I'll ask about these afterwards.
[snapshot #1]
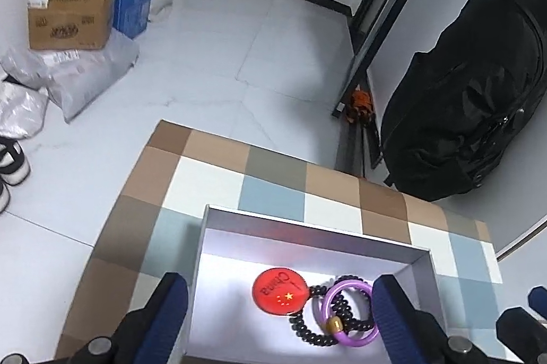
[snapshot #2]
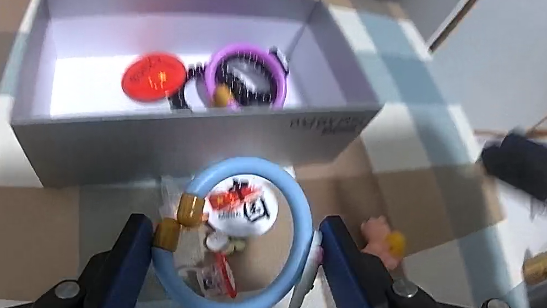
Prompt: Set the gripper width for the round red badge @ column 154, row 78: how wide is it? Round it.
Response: 0.04 metres

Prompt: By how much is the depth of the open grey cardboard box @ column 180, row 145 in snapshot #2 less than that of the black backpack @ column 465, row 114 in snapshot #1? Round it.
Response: 0.29 metres

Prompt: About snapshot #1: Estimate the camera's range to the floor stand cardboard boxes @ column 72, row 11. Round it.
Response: 0.69 metres

